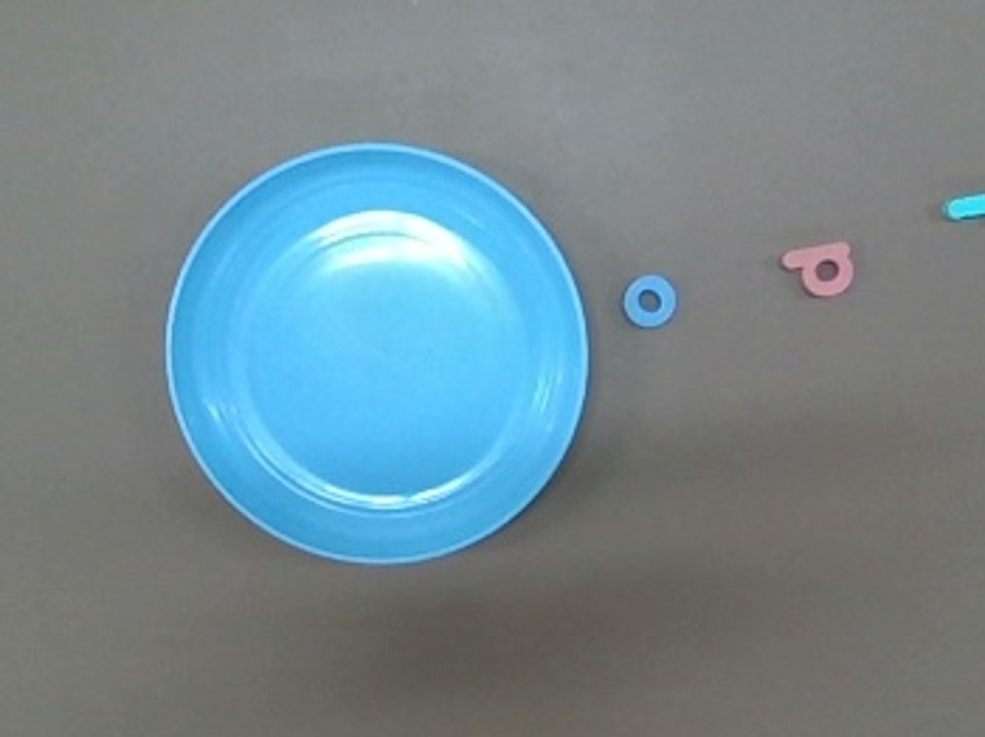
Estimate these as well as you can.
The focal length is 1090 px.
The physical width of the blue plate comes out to 198 mm.
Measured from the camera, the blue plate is 527 mm away.
